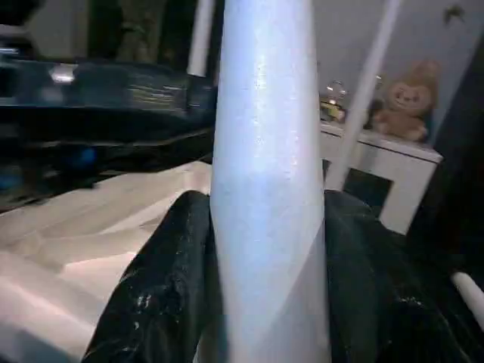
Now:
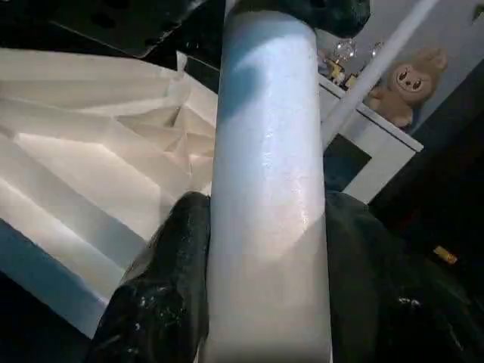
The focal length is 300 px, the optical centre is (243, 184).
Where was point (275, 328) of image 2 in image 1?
out of view
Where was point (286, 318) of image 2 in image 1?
out of view
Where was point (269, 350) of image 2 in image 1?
out of view
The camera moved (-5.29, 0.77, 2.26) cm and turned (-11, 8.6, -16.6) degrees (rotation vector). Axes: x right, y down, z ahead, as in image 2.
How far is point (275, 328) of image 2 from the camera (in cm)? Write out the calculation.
Match in image 1: out of view, so can't triangulate
Estimated depth ≈ 8.4 cm
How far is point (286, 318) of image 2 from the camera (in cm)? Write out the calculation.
Match in image 1: out of view, so can't triangulate
Estimated depth ≈ 8.5 cm
